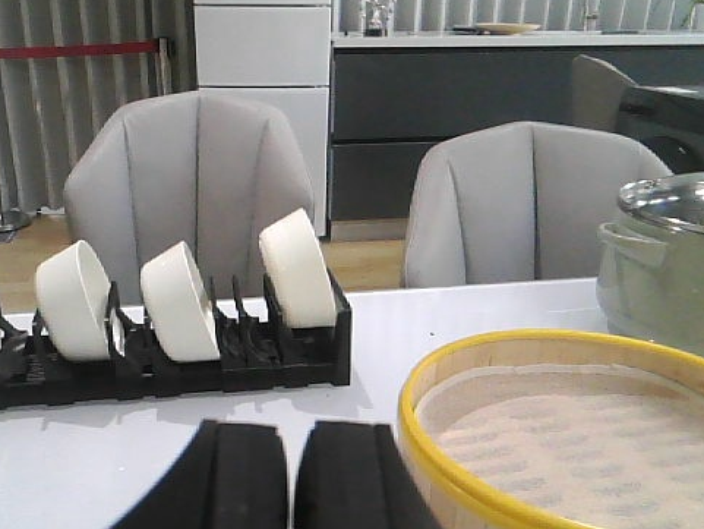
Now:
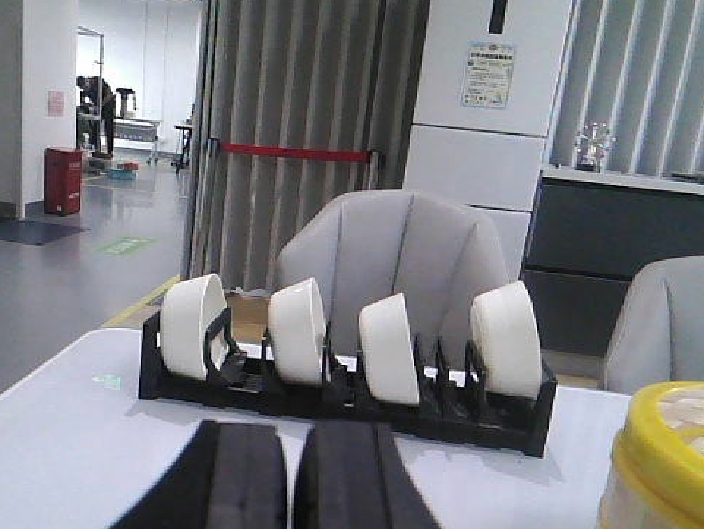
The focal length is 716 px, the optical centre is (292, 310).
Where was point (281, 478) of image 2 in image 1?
on the gripper
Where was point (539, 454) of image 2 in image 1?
[346, 382]
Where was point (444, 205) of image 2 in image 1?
[233, 104]
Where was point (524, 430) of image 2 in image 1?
[328, 361]
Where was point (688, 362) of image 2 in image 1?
[478, 239]
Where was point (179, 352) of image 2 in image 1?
out of view
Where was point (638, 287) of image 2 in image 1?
[425, 173]
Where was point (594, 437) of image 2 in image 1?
[398, 346]
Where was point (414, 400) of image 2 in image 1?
[215, 355]
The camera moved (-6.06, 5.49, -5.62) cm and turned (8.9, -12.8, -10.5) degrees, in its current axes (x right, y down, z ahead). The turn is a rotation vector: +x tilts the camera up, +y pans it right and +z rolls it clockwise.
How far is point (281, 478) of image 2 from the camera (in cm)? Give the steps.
Same point in image 1: it moves with the camera, so can't triangulate
Estimated depth ≈ 9.7 cm
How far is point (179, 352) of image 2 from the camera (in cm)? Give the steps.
Same point in image 1: out of view, so can't triangulate
Estimated depth ≈ 71.2 cm
